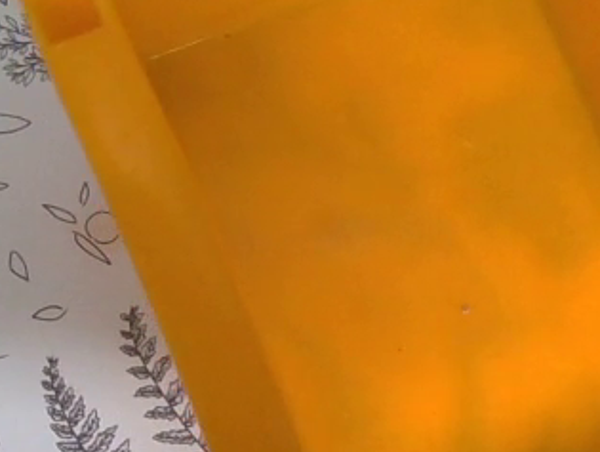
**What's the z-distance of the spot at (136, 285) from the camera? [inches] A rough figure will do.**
approx. 6 in

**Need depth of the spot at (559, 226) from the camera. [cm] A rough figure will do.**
approx. 17 cm

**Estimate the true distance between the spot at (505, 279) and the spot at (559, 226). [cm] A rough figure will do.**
approx. 2 cm

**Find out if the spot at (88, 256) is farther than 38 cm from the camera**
no

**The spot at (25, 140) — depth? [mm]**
approx. 167 mm

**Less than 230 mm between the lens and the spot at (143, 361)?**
yes

